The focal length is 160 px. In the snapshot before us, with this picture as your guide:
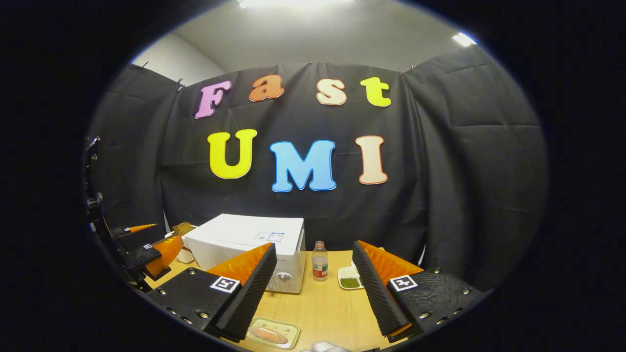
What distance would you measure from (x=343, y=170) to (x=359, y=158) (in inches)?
4.74

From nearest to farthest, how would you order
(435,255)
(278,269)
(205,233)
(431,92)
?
(278,269)
(205,233)
(435,255)
(431,92)

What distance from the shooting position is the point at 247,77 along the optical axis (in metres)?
0.789

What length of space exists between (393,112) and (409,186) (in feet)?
1.712

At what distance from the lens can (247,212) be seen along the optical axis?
0.836 meters

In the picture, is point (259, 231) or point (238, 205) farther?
point (238, 205)

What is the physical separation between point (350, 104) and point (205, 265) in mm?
1134

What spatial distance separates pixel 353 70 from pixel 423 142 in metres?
0.714

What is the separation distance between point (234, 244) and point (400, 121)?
107.0 centimetres

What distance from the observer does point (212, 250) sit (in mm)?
372

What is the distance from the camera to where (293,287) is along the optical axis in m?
0.389

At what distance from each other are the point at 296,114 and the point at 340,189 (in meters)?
0.534

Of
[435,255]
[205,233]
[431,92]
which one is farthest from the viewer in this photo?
[431,92]

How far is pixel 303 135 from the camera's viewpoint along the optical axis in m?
0.815

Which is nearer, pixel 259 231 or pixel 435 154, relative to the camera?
pixel 259 231

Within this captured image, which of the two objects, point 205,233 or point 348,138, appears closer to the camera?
point 205,233

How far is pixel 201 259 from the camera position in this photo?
14.82 inches

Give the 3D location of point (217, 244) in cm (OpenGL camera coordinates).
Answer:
(-29.6, -22.5, -37.3)

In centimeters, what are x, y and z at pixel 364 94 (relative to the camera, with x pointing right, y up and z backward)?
(30.9, 60.5, -80.3)

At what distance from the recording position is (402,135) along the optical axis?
2.603 ft

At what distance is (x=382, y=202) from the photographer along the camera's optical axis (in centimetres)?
81.1

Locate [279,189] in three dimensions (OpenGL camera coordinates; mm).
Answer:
(-185, -62, -828)

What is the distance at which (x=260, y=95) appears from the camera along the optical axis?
31.31 inches
